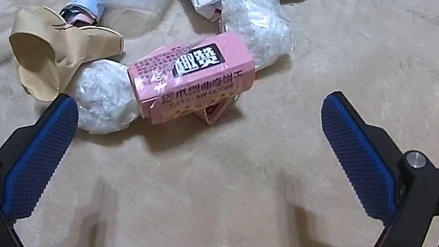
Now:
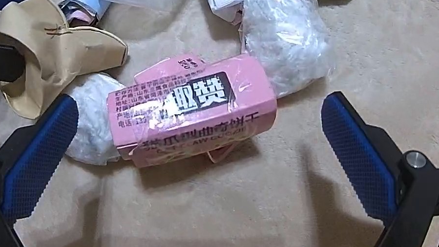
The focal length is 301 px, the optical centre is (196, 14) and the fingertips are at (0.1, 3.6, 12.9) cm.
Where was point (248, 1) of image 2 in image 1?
out of view
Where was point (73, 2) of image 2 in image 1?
[76, 6]
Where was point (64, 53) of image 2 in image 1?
[71, 42]
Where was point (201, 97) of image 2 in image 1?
[200, 61]
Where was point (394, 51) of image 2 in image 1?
[345, 34]
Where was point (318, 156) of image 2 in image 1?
[291, 113]
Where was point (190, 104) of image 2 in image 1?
[193, 65]
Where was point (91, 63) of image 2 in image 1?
[93, 52]
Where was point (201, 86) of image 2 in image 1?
[199, 53]
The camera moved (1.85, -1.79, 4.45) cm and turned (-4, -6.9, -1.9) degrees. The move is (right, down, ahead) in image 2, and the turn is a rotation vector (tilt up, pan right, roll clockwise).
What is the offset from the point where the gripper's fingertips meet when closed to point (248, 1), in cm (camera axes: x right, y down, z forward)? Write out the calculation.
Match in image 1: out of view, so can't triangulate
Depth by eye ≈ 16.4 cm
Right of the camera = (x - centre x) * depth / focal length = (248 - 196) * 16.4 / 301 = 2.8 cm
Down from the camera = (y - centre y) * depth / focal length = (1 - 14) * 16.4 / 301 = -0.7 cm
From the fingertips = (right, down, depth) - fingertips = (2.8, -0.7, 16.4) - (0.1, 3.6, 12.9) = (2.7, -4.3, 3.5) cm
Between the fingers? no
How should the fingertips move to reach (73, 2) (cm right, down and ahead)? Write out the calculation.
Match in image 1: (76, 6)
Lens distortion: small
With the camera's turn undone = (76, 6) rotated by (4, 6.9, 1.9) degrees = (116, -18)
Parallax in x = 116 - 73 = 43 px
Pixels from centre = 116 - 196 = -80 px
Depth = (focal length * move right - pixels from centre * move ahead) / parallax = (301 * 1.85 - (-80) * 4.45) / 43 = (556.85 - (-356)) / 43 = 912.85 / 43 = 21.2 cm
Right of the camera ≈ -9.3 cm
Down from the camera ≈ -1.0 cm
From the fingertips = (right, down, depth) - fingertips = (-9.3, -1.0, 21.2) - (0.1, 3.6, 12.9) = (-9.4, -4.6, 8.3) cm
Between the fingers? no
